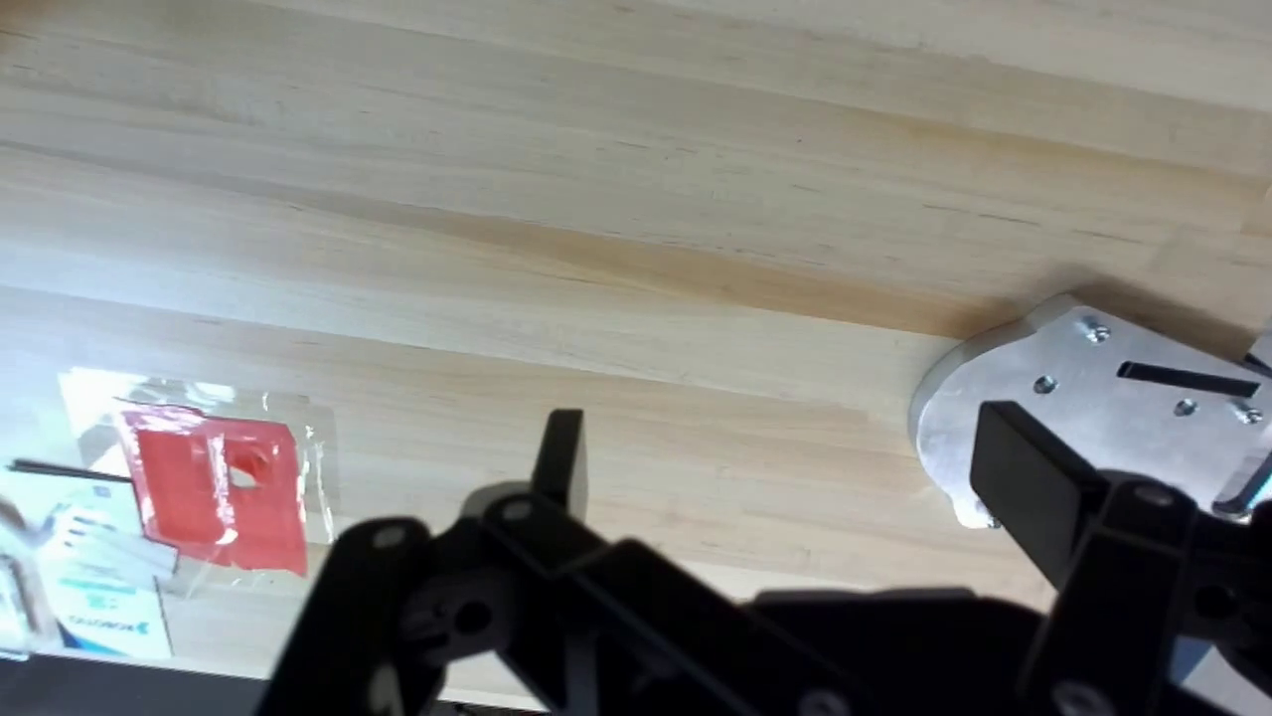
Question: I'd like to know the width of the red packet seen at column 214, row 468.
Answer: 12.8 cm

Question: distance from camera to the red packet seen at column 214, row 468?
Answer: 55.4 cm

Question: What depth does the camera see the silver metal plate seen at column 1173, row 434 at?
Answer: 48.7 cm

